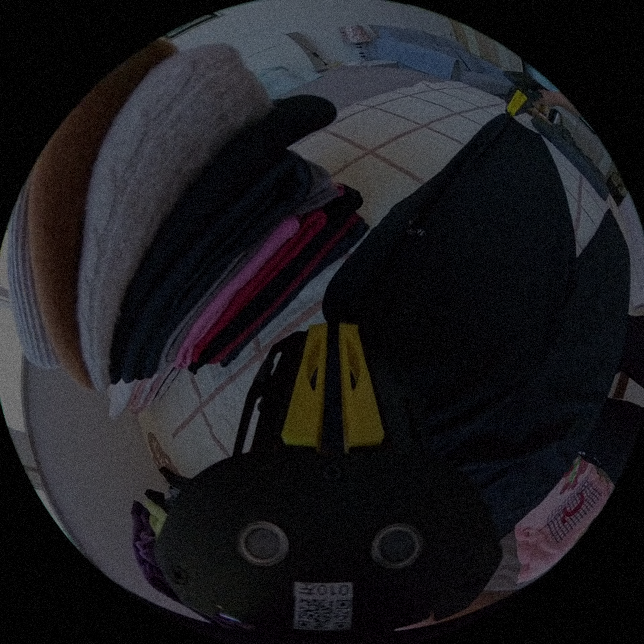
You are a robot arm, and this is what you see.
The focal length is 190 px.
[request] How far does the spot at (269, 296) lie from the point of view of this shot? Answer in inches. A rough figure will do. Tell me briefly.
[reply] Close to 10 inches.
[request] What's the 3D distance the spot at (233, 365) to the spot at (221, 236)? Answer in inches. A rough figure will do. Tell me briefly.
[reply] About 10 inches, straight-line.
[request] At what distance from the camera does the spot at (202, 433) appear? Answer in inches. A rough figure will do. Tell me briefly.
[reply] Around 13 inches.
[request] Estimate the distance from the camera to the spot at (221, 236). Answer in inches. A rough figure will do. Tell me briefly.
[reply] The camera is 5 inches from the spot at (221, 236).
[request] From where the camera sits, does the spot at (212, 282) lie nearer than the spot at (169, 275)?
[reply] no
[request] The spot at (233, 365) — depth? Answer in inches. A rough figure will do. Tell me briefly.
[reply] I'd estimate 12 inches.
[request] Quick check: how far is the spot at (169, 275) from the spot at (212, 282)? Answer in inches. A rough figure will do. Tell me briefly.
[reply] I get 2 inches.
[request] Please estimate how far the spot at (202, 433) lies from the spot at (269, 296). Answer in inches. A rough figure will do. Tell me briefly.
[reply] They're about 14 inches apart.
